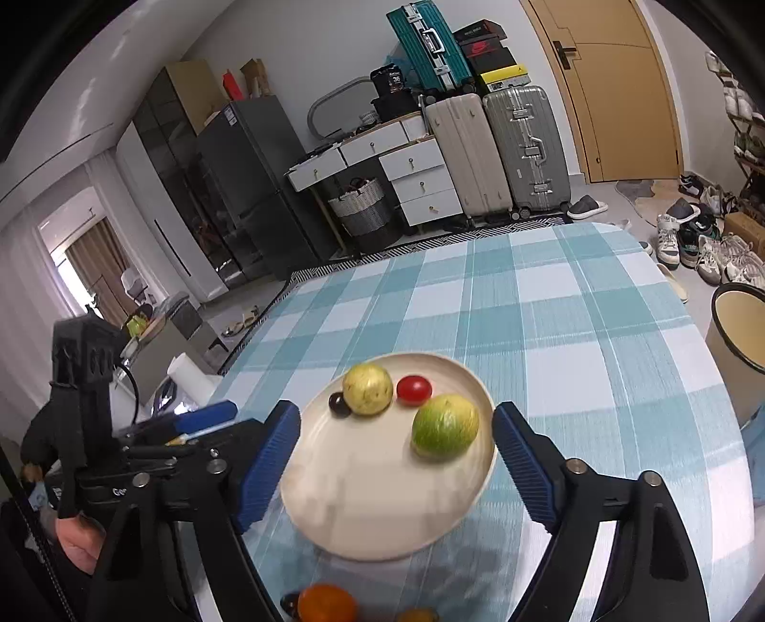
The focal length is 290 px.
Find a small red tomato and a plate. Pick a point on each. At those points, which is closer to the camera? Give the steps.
Small red tomato: at (412, 389), depth ~ 25.5 cm
Plate: at (357, 491), depth ~ 22.1 cm
Depths: 22.1 < 25.5
Closer to the camera: plate
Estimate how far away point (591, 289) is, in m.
0.284
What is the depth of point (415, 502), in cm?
19.5
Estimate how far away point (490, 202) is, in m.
1.484
